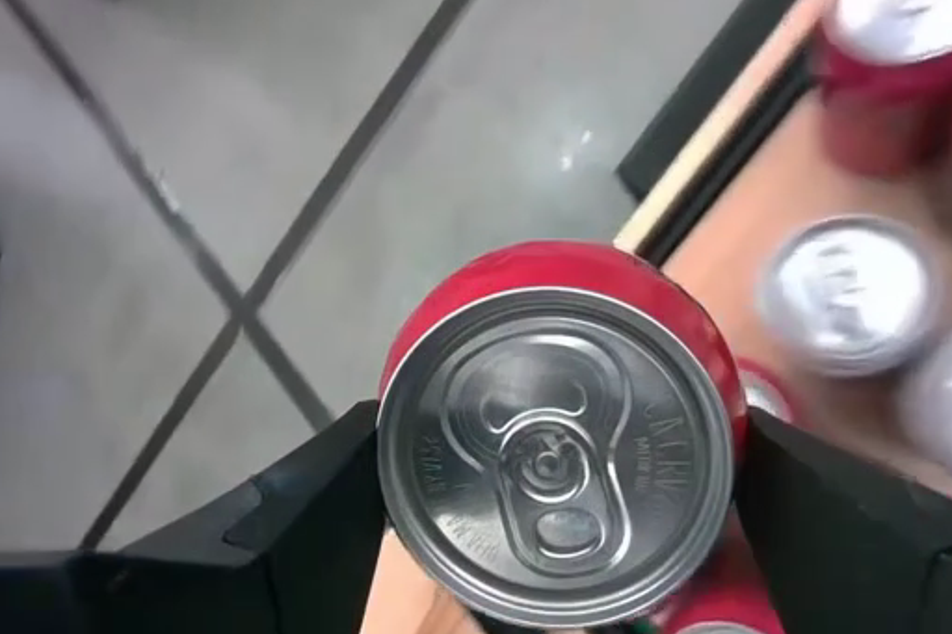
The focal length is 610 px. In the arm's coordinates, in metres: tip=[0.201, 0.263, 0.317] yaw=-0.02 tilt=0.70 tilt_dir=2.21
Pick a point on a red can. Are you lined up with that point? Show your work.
Red can: pixel (726, 620)
Where the gripper would land if lowered vertically: (561, 430)
Offset right in the image ≈ 0.001 m
Offset up in the image ≈ -0.071 m
Image right, in the arm's axes = (cos(yaw), sin(yaw)) = (cos(-0.02), sin(-0.02)) = (1.000, -0.020)
Image up, in the arm's axes = (-sin(yaw), cos(yaw)) = (0.020, 1.000)
Move = offset right * image right + offset up * image up = 0.001 * (1.000, -0.020) + (-0.071) * (0.020, 1.000) = (0.000, -0.071) m
Target = tip + move = (0.201, 0.263) + (0.000, -0.071) = (0.201, 0.192) m
Distance to move = sqrt(0.000^2 + (-0.071)^2) = 0.071 m
Lined up (within 0.02 m)? 0.071 >= 0.02, so no
